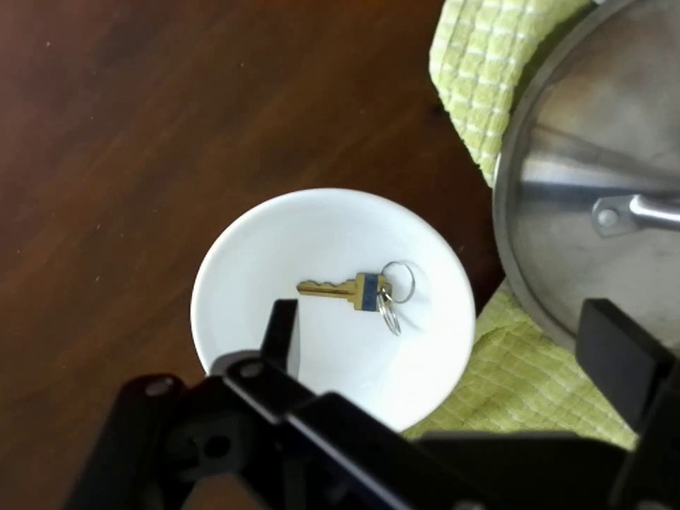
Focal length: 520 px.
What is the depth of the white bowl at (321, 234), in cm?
24.0
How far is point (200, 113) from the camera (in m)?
0.250
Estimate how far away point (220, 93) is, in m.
0.247
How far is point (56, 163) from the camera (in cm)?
26.1
